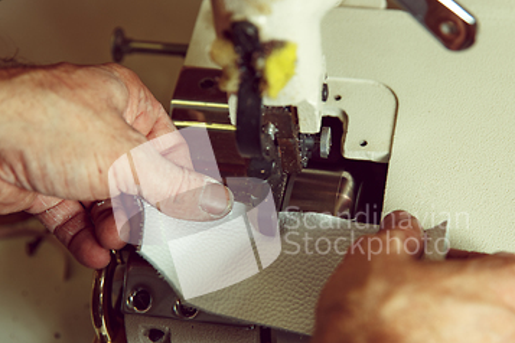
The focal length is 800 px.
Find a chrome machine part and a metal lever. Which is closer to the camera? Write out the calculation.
Chrome machine part: at (224, 134), depth ≈ 36.5 cm
Metal lever: at (142, 46), depth ≈ 42.2 cm
Comparison: 36.5 < 42.2
Closer to the camera: chrome machine part
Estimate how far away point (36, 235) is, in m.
0.48
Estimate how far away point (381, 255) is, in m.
0.28
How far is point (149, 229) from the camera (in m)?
0.32
